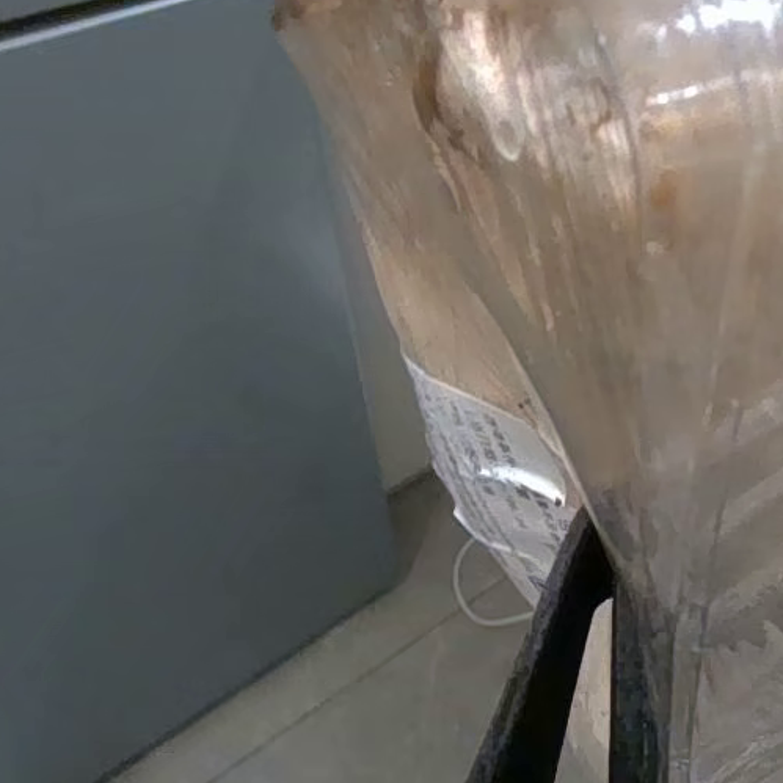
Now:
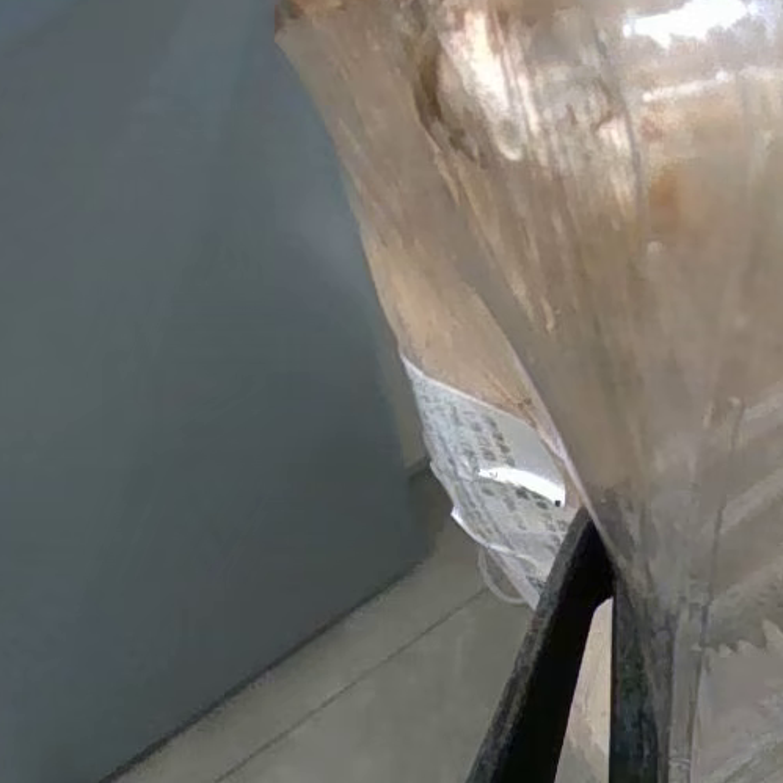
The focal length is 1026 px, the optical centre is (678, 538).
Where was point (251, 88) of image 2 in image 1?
[249, 144]
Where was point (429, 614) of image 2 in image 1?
[403, 633]
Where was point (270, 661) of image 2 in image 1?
[247, 677]
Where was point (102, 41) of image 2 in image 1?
[109, 104]
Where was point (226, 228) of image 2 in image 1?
[220, 273]
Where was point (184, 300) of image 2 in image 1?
[177, 340]
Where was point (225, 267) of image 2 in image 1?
[218, 309]
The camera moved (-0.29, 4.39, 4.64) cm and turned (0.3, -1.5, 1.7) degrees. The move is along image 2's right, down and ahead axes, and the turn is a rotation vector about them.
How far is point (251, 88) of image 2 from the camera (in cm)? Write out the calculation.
Same point in image 1: (249, 144)
Lens distortion: small
With the camera's turn undone = (249, 144) rotated by (-0.3, 1.5, -1.7) degrees = (270, 167)
Disparity in y = 167 - 88 = 79 px
Pixels from centre = 167 - 538 = -371 px
Depth = (focal length · move down - pixels from centre · move ahead) / disparity = (1026 · 4.39 - (-371) · 4.64) / 79 = (4504.14 - (-1721.44)) / 79 = 6225.58 / 79 = 78.8 cm
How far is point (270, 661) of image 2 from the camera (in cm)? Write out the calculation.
Same point in image 1: (247, 677)
Lens distortion: small
With the camera's turn undone = (247, 677) rotated by (-0.3, 1.5, -1.7) degrees = (282, 693)
Disparity in y = 693 - 661 = 32 px
Pixels from centre = 693 - 538 = 155 px
Depth = (focal length · move down - pixels from centre · move ahead) / disparity = (1026 · 4.39 - 155 · 4.64) / 32 = (4504.14 - 719.2) / 32 = 3784.94 / 32 = 118.3 cm
